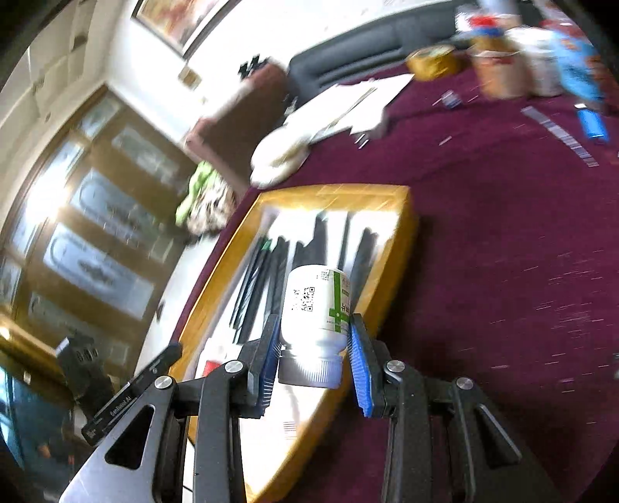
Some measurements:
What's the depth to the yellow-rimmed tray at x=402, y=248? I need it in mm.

Approximately 187 mm.

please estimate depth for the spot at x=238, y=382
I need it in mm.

Approximately 74 mm.

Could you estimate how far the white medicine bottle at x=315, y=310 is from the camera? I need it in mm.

Approximately 109 mm.

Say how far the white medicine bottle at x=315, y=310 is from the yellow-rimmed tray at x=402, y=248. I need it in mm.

Approximately 113 mm.

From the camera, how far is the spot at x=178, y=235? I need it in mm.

Approximately 2760 mm.

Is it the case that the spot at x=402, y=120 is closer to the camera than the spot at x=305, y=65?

Yep.

